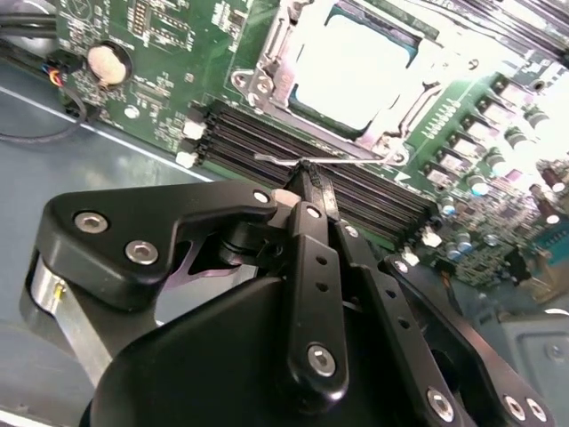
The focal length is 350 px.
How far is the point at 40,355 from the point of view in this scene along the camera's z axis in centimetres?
12.4

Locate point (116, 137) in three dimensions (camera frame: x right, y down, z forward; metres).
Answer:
(-0.102, -0.044, 0.212)

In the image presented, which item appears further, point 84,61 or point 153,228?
point 84,61

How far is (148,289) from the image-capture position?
0.233 ft

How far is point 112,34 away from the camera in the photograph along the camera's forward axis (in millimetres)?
178

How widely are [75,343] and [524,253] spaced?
9.55 inches

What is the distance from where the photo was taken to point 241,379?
0.063m

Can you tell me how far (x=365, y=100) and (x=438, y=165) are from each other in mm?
58

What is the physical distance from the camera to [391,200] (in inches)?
8.37

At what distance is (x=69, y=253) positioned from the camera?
0.224 feet

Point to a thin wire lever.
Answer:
(316, 160)

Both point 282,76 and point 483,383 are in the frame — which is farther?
point 282,76

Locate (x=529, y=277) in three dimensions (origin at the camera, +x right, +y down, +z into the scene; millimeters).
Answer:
(144, 39, 203)

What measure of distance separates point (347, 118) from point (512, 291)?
0.161m

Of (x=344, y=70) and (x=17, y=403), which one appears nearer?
(x=17, y=403)

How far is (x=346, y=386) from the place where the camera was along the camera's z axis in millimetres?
64

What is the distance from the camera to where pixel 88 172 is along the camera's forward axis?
187 mm

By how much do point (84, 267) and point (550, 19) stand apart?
0.616 ft
